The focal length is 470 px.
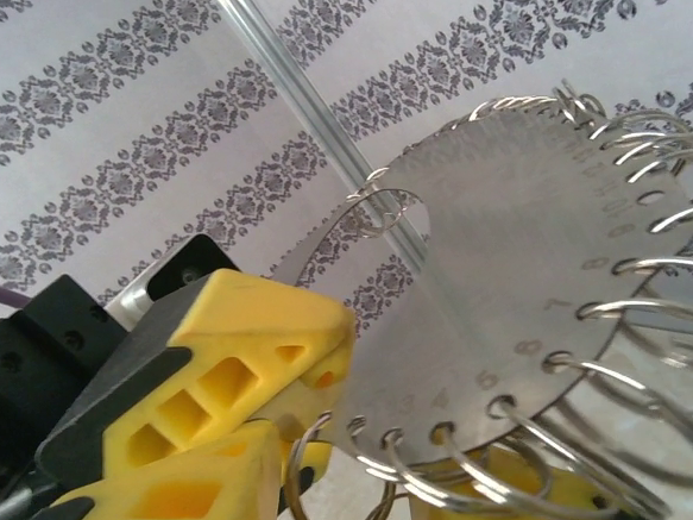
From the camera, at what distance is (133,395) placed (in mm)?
96

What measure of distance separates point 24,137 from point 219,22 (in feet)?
1.054

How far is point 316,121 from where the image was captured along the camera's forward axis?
0.764 meters

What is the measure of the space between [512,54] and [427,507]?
0.474m

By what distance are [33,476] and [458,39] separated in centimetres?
51.0

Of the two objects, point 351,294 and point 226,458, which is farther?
point 351,294

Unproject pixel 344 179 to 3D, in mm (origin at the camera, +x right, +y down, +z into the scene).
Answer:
(-4, -138, 805)

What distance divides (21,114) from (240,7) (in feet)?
1.111

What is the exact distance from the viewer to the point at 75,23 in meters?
0.629

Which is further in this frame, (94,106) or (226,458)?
(94,106)

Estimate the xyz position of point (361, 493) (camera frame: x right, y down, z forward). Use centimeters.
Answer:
(1.9, 28.8, 56.9)

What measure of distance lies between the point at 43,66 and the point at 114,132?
0.115m

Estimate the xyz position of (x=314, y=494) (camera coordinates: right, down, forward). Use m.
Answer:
(-0.044, 0.318, 0.623)

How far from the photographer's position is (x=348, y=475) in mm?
612

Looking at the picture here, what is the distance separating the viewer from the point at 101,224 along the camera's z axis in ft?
2.133

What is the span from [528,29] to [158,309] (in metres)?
0.428

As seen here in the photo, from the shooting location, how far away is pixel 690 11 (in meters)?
0.330

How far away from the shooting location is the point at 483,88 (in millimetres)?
509

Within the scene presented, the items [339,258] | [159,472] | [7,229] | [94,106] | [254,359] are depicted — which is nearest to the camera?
[159,472]

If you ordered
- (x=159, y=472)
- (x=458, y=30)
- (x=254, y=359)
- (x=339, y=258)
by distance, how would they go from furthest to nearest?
1. (x=339, y=258)
2. (x=458, y=30)
3. (x=254, y=359)
4. (x=159, y=472)

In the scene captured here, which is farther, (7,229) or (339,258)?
(339,258)

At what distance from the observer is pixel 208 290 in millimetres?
112

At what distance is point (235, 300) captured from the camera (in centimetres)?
11.0
